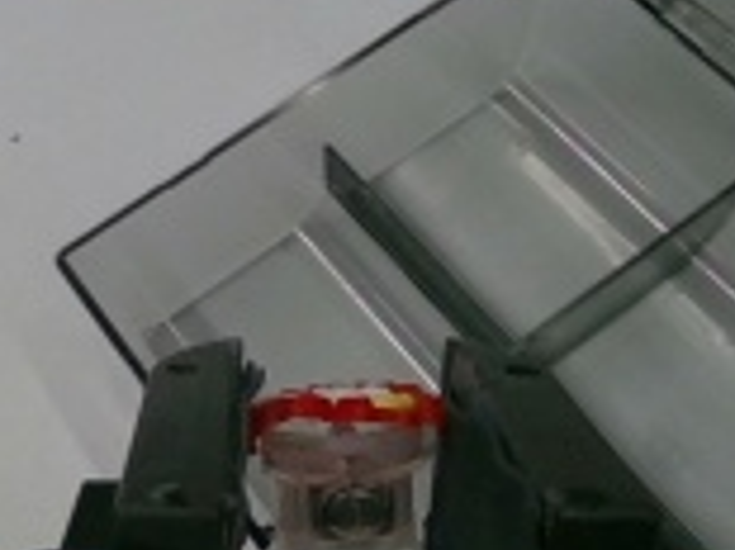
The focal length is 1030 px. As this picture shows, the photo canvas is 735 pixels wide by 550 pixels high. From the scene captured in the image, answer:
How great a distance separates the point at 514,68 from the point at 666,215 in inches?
1.96

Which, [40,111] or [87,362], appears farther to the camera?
[40,111]

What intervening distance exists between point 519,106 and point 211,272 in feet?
0.275

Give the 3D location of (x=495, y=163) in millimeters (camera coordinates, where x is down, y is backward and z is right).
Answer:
(-25, -247, 29)

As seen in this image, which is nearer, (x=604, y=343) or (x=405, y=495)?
(x=405, y=495)

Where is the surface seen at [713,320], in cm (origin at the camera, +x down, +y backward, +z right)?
(1.0, -22.7, 7.2)

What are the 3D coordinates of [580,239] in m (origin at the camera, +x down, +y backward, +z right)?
(-0.007, -0.237, 0.046)

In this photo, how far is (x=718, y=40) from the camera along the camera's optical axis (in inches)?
10.04

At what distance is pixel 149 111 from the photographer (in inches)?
10.21

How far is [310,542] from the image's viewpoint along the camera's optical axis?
0.088 metres

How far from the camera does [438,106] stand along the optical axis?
0.242m

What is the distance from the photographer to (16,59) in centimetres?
27.0

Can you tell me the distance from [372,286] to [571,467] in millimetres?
157

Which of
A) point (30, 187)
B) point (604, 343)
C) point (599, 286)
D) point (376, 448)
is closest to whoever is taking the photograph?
point (376, 448)

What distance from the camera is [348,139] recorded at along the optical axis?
0.745ft

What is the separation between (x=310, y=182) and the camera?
229mm

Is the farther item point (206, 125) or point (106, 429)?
point (206, 125)

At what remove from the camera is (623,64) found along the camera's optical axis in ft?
0.809

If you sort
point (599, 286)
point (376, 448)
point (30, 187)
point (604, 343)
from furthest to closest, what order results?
point (30, 187)
point (604, 343)
point (599, 286)
point (376, 448)

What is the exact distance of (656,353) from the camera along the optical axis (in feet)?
0.734

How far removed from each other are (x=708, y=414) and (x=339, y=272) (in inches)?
3.25

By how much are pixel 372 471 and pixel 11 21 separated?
229mm

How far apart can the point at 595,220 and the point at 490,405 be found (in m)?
0.159
